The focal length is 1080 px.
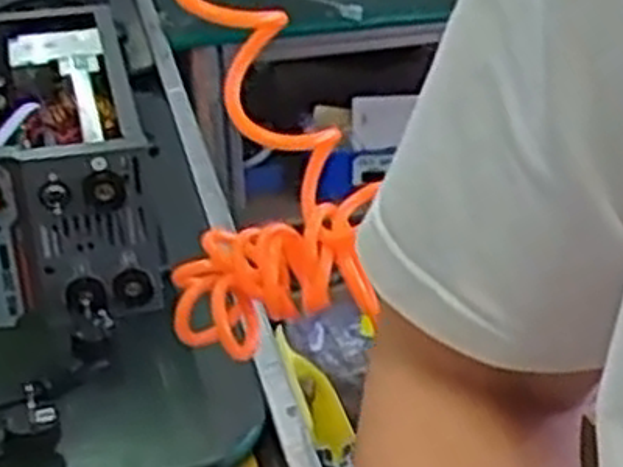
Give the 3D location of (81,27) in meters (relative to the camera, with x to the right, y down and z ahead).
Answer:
(-0.209, -0.190, 1.007)

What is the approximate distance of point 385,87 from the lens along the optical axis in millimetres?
1655

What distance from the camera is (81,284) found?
87.3 cm

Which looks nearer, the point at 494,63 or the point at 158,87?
the point at 494,63

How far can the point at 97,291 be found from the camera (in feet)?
2.89

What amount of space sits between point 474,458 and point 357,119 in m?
1.34

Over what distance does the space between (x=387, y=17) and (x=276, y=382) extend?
0.77 m

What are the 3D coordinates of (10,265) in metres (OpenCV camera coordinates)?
(-0.229, 0.024, 0.856)

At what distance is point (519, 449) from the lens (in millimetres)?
346

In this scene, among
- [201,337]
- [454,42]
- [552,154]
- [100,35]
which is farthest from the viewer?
[100,35]

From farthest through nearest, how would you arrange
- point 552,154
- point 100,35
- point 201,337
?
1. point 100,35
2. point 201,337
3. point 552,154

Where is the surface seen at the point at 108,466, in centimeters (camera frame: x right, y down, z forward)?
(-13.8, 16.0, 76.5)

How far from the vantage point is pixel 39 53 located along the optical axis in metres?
0.99

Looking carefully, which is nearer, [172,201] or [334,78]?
[172,201]

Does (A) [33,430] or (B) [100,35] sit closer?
(A) [33,430]

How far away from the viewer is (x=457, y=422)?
0.34 meters

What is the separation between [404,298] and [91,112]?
639 mm

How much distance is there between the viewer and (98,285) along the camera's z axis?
87.7 centimetres

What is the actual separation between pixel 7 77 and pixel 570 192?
2.619 ft

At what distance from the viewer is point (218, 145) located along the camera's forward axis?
1.47 metres

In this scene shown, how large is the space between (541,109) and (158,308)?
0.67 m

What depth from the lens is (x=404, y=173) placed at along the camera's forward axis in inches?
12.79

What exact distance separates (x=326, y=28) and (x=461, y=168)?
1.17 metres
